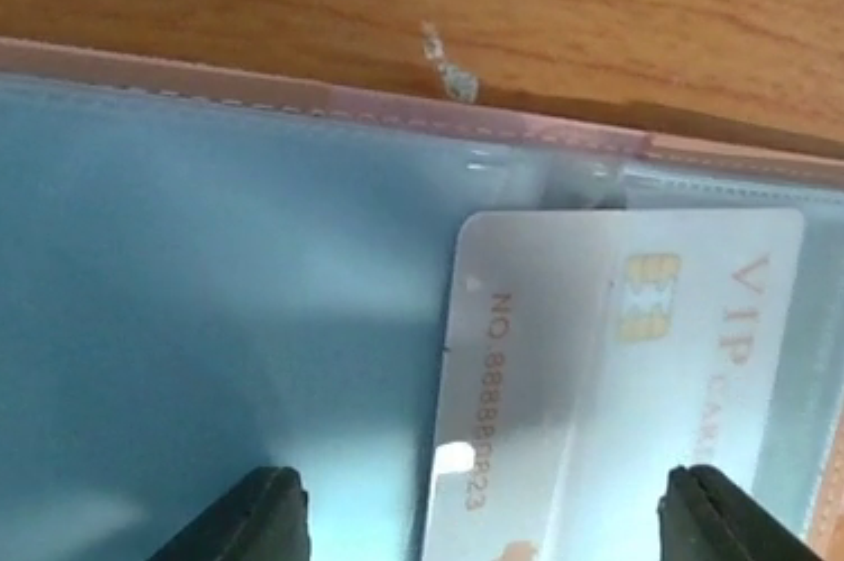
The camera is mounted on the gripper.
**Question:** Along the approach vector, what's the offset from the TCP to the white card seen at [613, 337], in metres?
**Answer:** 0.021

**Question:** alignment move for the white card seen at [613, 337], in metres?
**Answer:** right: 0.017; up: 0.010

